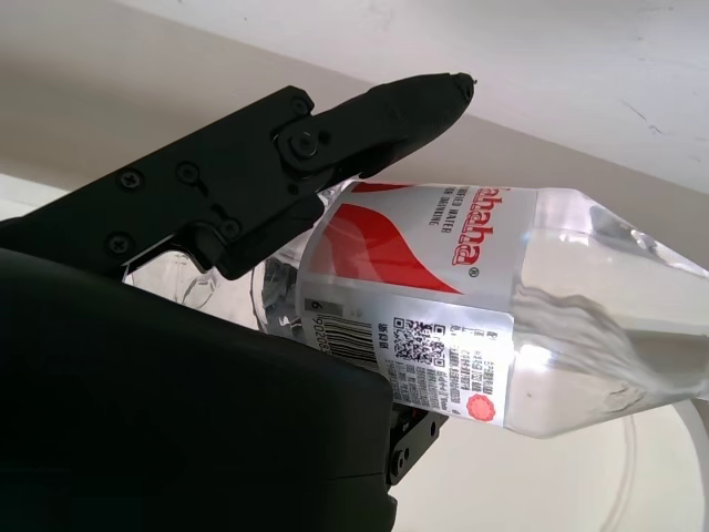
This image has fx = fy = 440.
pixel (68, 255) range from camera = 6.6 centimetres
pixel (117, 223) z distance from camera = 6.9 centimetres
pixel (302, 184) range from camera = 8.5 centimetres
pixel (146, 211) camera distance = 7.1 centimetres
